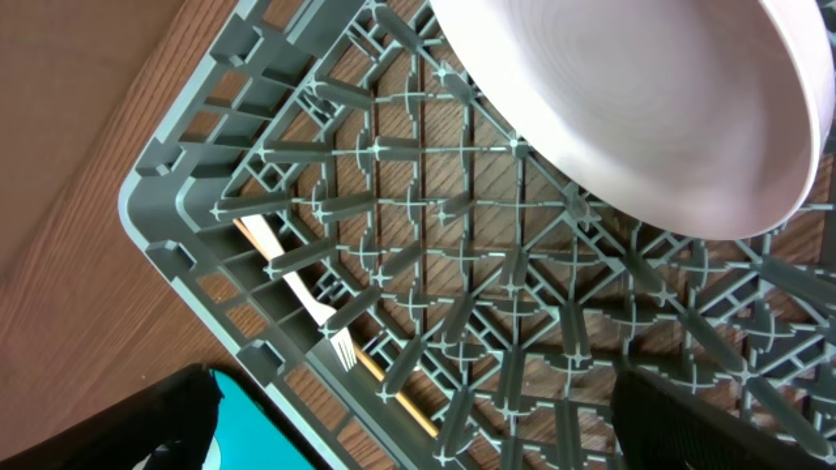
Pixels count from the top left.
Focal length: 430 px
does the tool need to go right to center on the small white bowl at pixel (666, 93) yes
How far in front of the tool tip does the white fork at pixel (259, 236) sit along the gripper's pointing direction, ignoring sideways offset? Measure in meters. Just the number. 0.245
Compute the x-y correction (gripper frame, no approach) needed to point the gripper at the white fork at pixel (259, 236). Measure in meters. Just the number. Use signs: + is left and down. [0.130, 0.077]
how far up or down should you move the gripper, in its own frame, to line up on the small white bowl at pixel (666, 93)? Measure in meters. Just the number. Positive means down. -0.051
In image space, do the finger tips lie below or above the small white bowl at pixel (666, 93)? below
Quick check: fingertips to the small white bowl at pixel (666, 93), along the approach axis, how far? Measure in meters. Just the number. 0.115
